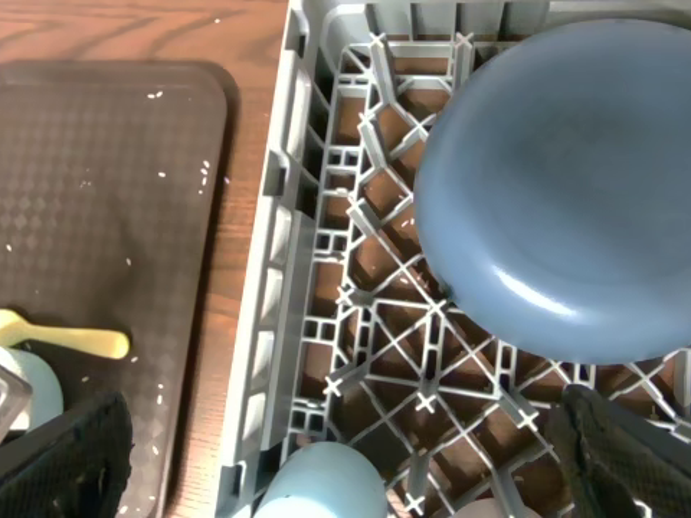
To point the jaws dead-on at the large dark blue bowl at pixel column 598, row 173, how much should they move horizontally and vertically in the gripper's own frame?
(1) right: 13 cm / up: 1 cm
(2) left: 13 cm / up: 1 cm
1
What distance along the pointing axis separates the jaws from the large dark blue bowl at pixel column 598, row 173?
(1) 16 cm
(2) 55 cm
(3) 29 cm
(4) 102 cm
1
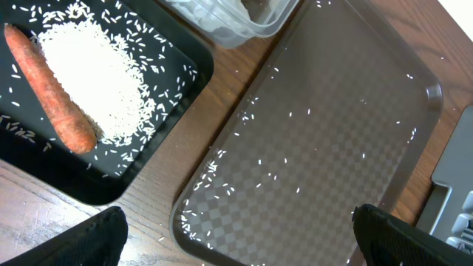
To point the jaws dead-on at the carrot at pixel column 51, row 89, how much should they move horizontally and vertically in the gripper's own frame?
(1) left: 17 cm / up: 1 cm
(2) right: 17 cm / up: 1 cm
1
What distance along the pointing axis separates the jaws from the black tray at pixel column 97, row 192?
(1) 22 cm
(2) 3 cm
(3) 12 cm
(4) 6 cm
3
